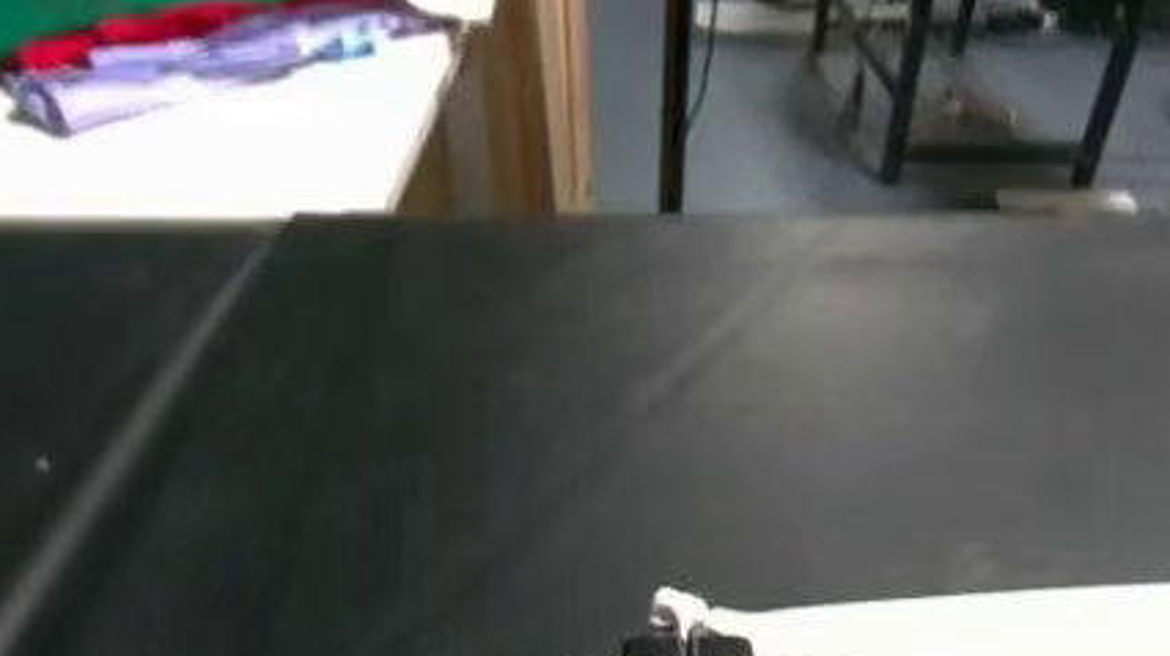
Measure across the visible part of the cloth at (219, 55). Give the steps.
True size ~ 23.0 cm
Opposite edges: (17, 109), (392, 9)
Size in the image = sqrt((392 - 17)**2 + (109 - 9)**2) = 388 px
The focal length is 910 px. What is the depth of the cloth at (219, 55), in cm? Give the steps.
Depth = focal length * true size / size in the image = 910 * 23.0 / 388 = 53.9 cm
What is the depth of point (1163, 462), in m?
0.288
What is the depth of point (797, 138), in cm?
245.7
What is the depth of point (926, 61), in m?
2.928
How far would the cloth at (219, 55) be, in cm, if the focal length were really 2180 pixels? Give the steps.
Depth = focal length * true size / size in the image = 2180 * 23.0 / 388 = 129.2 cm
